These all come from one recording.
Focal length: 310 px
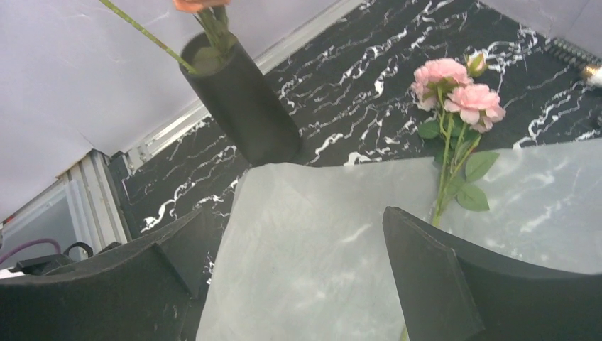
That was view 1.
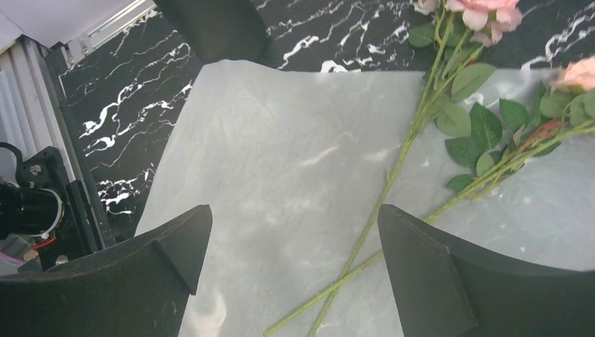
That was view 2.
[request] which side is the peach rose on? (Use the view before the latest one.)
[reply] Right
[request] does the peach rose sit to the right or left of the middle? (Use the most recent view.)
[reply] Right
